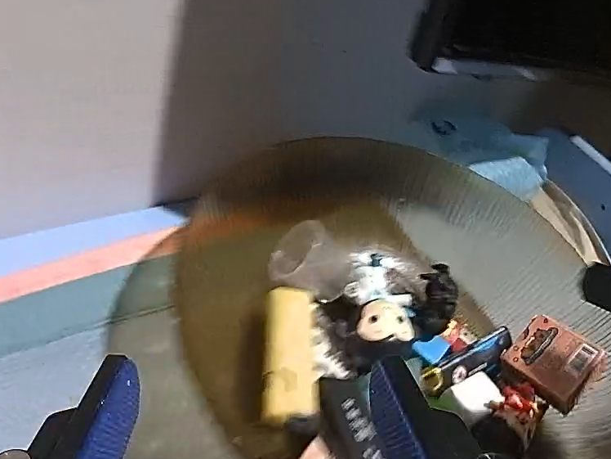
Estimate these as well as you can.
Want the ribbed golden bowl @ (540,230) closer to the image centre? Push it from which side, right or left?
right
In a per-half count of items, which half's total, right or left, does the orange box @ (553,360) add to?
right
